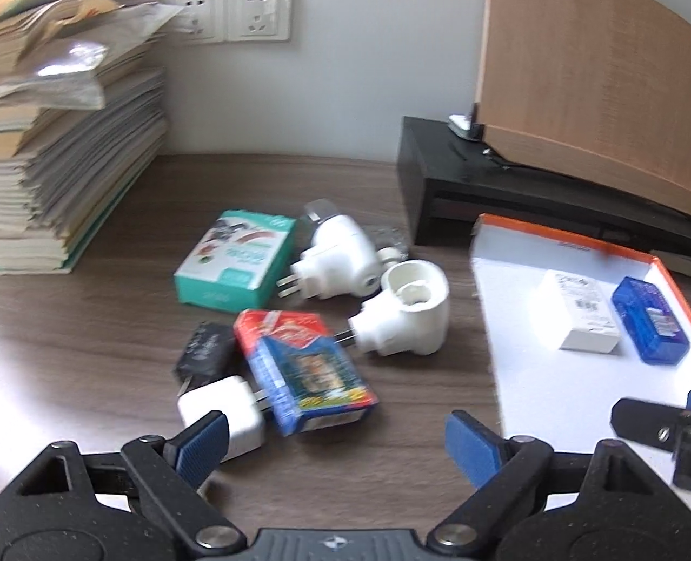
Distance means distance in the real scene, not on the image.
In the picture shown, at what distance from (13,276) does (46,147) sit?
0.162 meters

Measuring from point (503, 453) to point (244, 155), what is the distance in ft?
1.790

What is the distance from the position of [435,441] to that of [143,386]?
20.4 cm

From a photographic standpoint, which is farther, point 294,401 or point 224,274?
point 224,274

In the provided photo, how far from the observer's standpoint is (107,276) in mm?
338

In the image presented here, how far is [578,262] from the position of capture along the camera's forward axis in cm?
38.3

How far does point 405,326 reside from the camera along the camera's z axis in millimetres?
262

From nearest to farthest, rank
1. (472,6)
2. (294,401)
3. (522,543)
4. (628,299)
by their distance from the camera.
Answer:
1. (522,543)
2. (294,401)
3. (628,299)
4. (472,6)

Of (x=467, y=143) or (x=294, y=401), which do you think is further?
(x=467, y=143)

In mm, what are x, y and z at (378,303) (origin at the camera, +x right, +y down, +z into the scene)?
(22, 15, 272)

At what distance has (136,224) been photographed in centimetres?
40.4

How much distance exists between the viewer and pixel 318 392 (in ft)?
0.751

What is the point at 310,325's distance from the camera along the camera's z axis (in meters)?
0.282

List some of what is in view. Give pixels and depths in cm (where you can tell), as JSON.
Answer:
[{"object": "small black charger", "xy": [205, 350], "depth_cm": 25.6}, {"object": "white charger cube", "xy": [227, 410]}, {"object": "teal box", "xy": [232, 264], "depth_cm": 31.1}, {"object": "red-and-blue card pack", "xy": [303, 366], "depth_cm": 24.2}]

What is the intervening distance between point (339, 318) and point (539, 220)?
23.9cm

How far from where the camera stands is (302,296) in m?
0.336

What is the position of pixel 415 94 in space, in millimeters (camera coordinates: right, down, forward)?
(95, -258, 508)

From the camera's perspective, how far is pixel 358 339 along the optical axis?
0.276 meters
